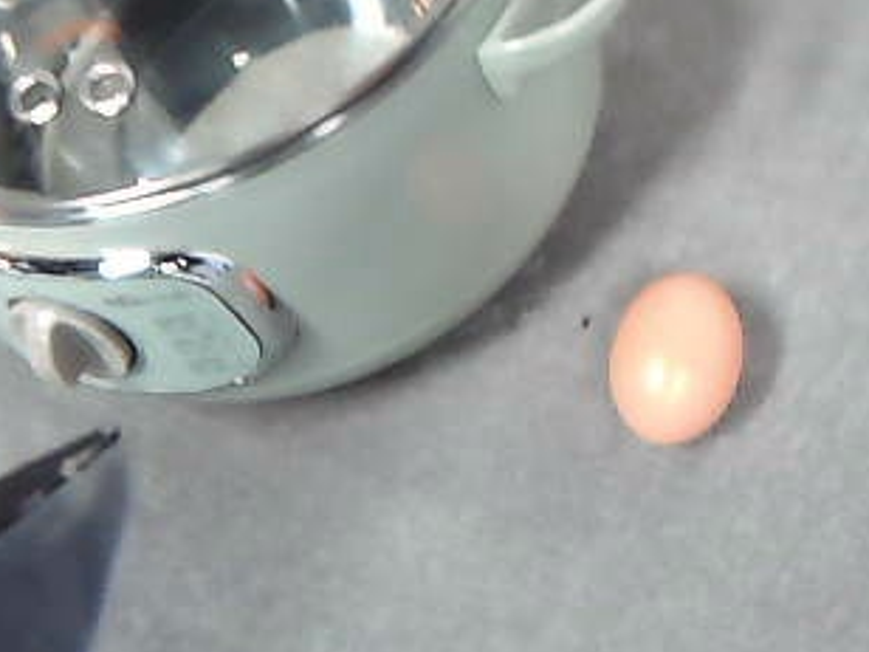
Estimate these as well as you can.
How wide should I open the fingers to get around the egg (m)?
Answer:
0.04 m
Which has the lower depth value, the pot or the egg?
Answer:
the egg
Looking at this photo, what's the depth of the knob near column 74, row 348 (m)?
Answer:
0.39 m
